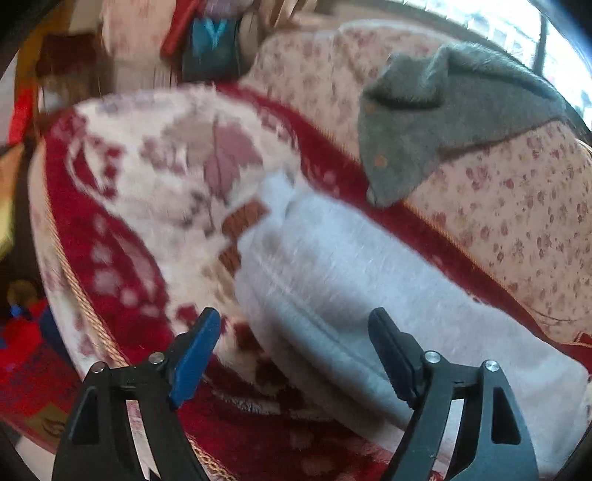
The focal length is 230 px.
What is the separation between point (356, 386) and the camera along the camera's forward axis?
11.4 centimetres

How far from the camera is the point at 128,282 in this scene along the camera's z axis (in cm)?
17.7

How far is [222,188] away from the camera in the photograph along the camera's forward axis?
276 mm

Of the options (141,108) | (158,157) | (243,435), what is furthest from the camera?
(141,108)

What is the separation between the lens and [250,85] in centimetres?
56.3

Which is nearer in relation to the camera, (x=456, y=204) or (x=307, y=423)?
(x=307, y=423)

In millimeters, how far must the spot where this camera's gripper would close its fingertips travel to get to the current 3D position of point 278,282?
30

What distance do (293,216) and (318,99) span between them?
1.442ft

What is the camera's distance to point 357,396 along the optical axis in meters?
0.11

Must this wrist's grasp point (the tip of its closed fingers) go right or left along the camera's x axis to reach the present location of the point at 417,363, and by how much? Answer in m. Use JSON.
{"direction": "right", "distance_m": 0.045}

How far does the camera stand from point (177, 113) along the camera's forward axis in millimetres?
275

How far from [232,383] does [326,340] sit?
8.1 centimetres

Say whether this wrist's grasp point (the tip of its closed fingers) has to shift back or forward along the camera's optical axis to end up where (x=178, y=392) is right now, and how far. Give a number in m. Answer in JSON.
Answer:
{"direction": "back", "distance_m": 0.072}

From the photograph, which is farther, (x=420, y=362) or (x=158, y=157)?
(x=158, y=157)

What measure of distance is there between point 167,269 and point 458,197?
51.8cm

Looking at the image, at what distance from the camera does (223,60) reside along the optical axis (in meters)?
0.57

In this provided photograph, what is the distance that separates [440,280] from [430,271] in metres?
0.01

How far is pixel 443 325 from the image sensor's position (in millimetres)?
164

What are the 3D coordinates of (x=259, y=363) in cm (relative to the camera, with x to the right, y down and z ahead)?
(-2.7, 8.9, 16.1)

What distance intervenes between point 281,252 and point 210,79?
880mm

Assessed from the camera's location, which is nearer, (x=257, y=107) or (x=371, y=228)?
(x=371, y=228)

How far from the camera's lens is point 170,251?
22.0 cm

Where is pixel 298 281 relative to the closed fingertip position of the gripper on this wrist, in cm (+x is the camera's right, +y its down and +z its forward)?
(0.3, -1.3, 2.1)

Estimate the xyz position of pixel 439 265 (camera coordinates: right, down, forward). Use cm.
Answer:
(27.4, 3.0, 36.9)

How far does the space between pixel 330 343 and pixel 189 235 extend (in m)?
0.20

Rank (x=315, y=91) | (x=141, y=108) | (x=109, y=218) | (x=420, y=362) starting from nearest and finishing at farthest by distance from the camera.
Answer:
(x=420, y=362), (x=109, y=218), (x=141, y=108), (x=315, y=91)

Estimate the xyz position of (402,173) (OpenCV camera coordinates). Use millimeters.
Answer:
(209, -147, 389)
